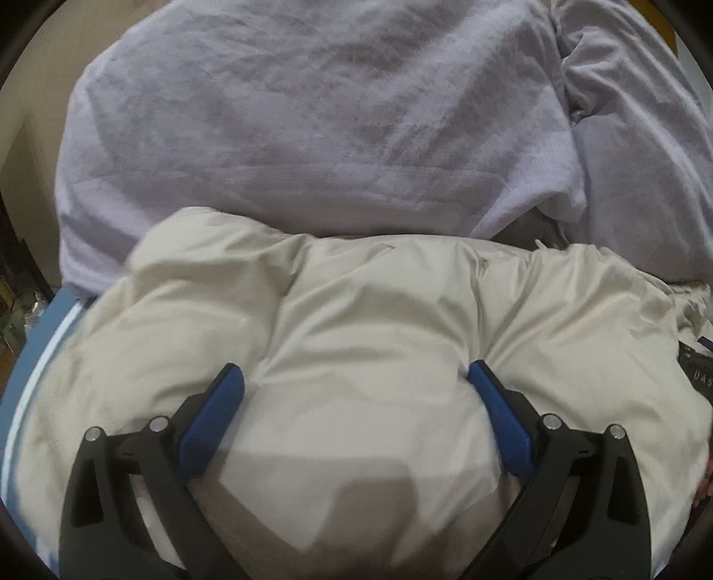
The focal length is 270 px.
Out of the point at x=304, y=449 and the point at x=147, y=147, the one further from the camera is the point at x=147, y=147.
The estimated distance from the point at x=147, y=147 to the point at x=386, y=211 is 0.185m.
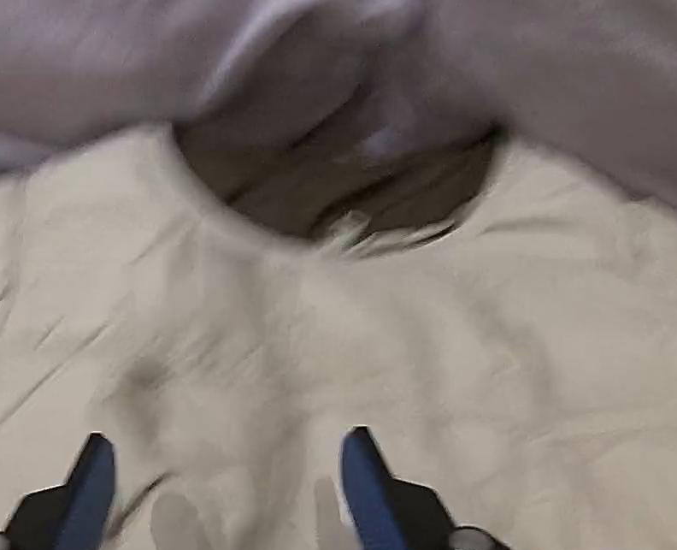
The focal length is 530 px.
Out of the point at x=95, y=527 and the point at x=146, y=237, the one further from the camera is the point at x=146, y=237.
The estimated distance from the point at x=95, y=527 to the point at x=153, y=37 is 0.248m.
